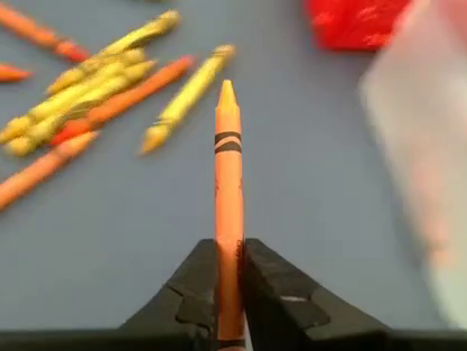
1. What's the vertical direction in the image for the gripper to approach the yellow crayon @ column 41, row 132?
Up.
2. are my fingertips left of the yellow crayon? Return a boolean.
False
